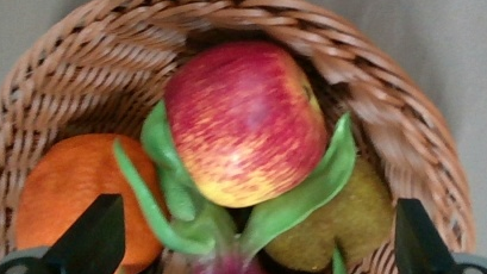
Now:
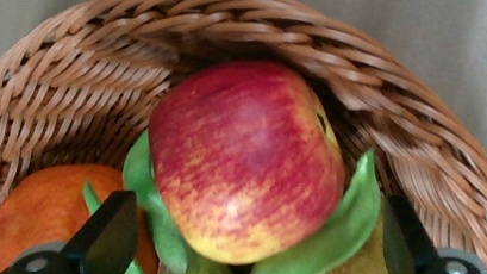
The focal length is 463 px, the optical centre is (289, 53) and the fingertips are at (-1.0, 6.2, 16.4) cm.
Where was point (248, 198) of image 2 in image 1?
[248, 148]
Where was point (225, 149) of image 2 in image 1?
[229, 110]
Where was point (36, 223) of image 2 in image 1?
[69, 179]
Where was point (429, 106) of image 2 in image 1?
[394, 76]
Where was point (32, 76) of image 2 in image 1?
[65, 56]
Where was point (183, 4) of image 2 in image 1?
out of view
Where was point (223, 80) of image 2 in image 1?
[226, 56]
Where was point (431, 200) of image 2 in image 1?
[397, 156]
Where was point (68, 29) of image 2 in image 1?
[96, 15]
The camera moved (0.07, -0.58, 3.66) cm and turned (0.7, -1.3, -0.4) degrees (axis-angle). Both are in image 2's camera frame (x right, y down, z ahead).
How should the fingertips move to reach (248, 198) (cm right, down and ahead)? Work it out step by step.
Same point in image 1: (248, 148)
Lens distortion: small
Corrected for the turn = (248, 148) rotated by (-0.7, 1.3, 0.4) degrees = (258, 153)
Parallax in y = 153 − 198 = -45 px
Pixels from centre = 153 − 53 = 100 px
Depth = (focal length × move down − pixels from centre × move ahead) / parallax = (463 × (-0.58) − 100 × 3.66) / (-45) = (-268.54 − 366) / (-45) = -634.54 / (-45) = 14.1 cm
Right of the camera = (x − centre x) × depth / focal length = (248 − 289) × 14.1 / 463 = -1.2 cm
Down from the camera = (y − centre y) × depth / focal length = (198 − 53) × 14.1 / 463 = 4.4 cm
Offset = (right, down, depth) − fingertips = (-1.2, 4.4, 14.1) − (-1.0, 6.2, 16.4) = (-0.2, -1.8, -2.3) cm
Is that point where the fingertips would close? no
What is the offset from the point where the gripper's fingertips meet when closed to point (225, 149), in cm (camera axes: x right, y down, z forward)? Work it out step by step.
Same point in image 1: (229, 110)
Lens distortion: small
Corrected for the turn = (229, 110) rotated by (-0.7, 1.3, 0.4) degrees = (239, 115)
Parallax in y = 115 − 149 = -34 px
Pixels from centre = 115 − 53 = 62 px
Depth = (focal length × move down − pixels from centre × move ahead) / parallax = (463 × (-0.58) − 62 × 3.66) / (-34) = (-268.54 − 226.92) / (-34) = -495.46 / (-34) = 14.6 cm
Right of the camera = (x − centre x) × depth / focal length = (225 − 289) × 14.6 / 463 = -2.0 cm
Down from the camera = (y − centre y) × depth / focal length = (149 − 53) × 14.6 / 463 = 3.0 cm
Offset = (right, down, depth) − fingertips = (-2.0, 3.0, 14.6) − (-1.0, 6.2, 16.4) = (-1.0, -3.2, -1.8) cm
Is that point where the fingertips would close? no
